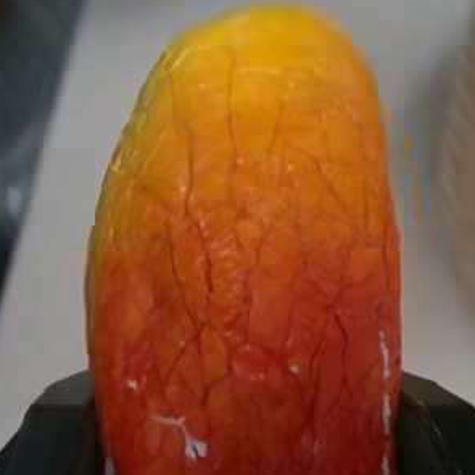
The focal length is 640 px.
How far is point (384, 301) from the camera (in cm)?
7.5
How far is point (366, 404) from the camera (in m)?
0.070
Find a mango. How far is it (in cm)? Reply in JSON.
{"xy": [248, 377], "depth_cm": 6.6}
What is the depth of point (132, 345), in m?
0.069
